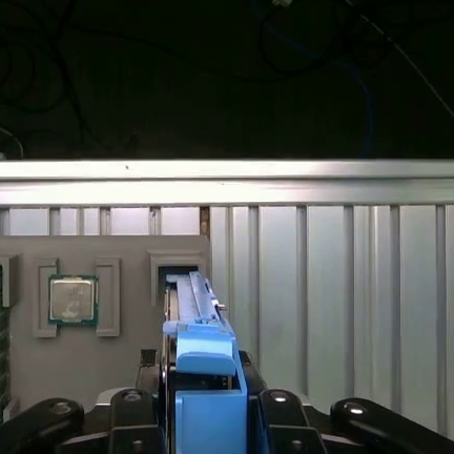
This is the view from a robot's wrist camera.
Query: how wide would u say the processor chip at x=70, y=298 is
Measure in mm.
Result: 36
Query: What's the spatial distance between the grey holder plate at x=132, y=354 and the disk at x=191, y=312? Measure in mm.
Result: 167
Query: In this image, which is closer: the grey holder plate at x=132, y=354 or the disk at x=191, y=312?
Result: disk
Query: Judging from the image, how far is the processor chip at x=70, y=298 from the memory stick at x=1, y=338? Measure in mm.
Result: 57
